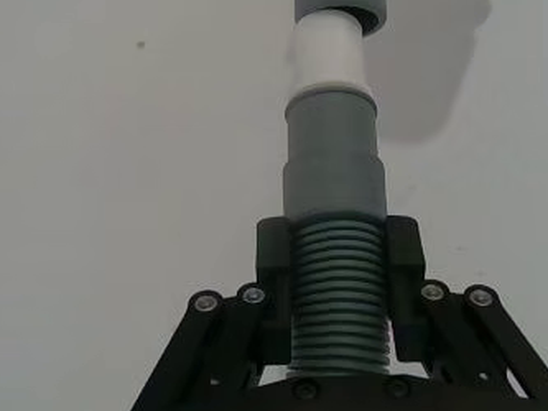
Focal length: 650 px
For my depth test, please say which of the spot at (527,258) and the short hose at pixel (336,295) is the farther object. the spot at (527,258)
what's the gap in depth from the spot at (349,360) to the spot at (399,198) 11.9 cm
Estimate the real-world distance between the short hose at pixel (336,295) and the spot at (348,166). 3.1 cm
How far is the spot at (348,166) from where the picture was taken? 15.4 cm
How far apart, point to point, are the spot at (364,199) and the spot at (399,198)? 11.0 cm
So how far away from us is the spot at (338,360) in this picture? 13.9 cm
